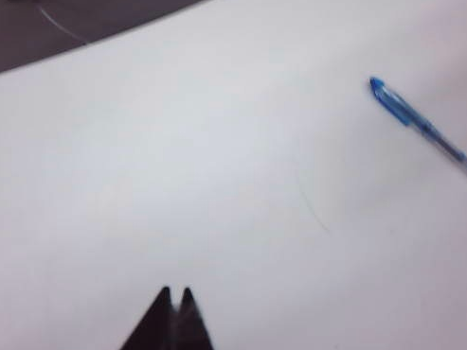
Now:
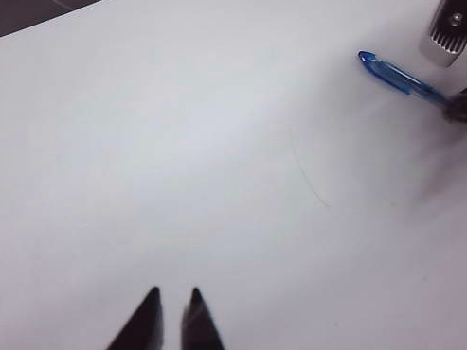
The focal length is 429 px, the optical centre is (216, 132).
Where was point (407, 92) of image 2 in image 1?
[408, 125]
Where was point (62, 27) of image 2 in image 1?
[81, 61]
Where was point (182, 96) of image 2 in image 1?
[193, 126]
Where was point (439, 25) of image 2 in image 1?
moved
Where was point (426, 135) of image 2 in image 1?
[427, 167]
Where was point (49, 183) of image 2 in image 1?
[65, 210]
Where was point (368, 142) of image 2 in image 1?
[371, 173]
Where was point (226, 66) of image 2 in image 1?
[236, 99]
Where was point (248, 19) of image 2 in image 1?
[256, 55]
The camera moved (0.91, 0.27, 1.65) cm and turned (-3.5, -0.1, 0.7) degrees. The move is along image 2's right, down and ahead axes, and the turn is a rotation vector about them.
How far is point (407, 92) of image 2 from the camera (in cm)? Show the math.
Match in image 1: (408, 125)
Lens distortion: small
Without the rotation = (408, 125) rotated by (3.5, 0.1, -0.7) degrees = (409, 96)
Disparity in y = 96 - 92 = 4 px, too small to triangulate
Estimated depth ≈ 36.0 cm
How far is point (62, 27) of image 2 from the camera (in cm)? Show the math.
Match in image 1: (81, 61)
Lens distortion: small
Without the rotation = (81, 61) rotated by (3.5, 0.1, -0.7) degrees = (79, 35)
Disparity in x = 79 - 62 = 17 px
Pixels from centre = 79 - 216 = -137 px
Depth = (focal length × move right - pixels from centre × move ahead) / disparity = (429 × 0.91 - (-137) × 1.65) / 17 = (390.39 - (-226.05)) / 17 = 616.44 / 17 = 36.3 cm
